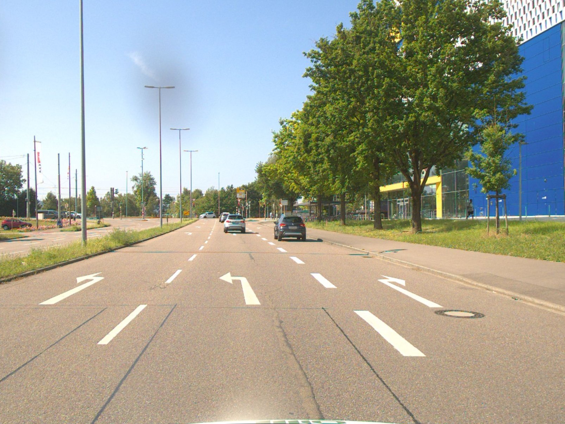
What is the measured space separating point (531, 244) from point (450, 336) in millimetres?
14455

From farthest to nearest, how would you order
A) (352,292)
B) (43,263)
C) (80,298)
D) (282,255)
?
(282,255) → (43,263) → (352,292) → (80,298)

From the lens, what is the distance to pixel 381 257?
823 inches

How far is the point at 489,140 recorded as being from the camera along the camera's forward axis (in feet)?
86.1

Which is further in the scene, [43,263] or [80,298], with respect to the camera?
[43,263]

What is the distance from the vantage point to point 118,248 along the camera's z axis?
23961mm

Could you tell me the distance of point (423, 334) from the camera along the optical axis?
7.41 metres

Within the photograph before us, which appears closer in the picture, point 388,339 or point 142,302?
point 388,339

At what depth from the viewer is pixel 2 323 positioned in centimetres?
777

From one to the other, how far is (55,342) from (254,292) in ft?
16.0

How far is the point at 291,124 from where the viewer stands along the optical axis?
63973mm

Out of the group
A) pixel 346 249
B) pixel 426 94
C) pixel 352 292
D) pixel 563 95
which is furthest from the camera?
pixel 563 95

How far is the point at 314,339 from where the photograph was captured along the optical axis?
6936mm

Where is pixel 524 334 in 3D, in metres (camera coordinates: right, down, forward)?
(3.17, 1.52, 7.56)

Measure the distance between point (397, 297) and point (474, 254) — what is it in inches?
366

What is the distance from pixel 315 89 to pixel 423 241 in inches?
483

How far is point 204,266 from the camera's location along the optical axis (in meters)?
16.2

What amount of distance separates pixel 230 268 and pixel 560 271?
8.30m

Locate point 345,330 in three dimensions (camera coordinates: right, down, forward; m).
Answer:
(0.84, 1.48, 7.54)

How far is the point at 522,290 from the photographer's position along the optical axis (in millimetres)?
11410

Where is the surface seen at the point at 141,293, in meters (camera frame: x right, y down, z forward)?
(-2.65, 1.46, 10.65)

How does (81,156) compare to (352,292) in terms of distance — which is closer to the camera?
(352,292)

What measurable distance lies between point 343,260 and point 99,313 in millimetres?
11666
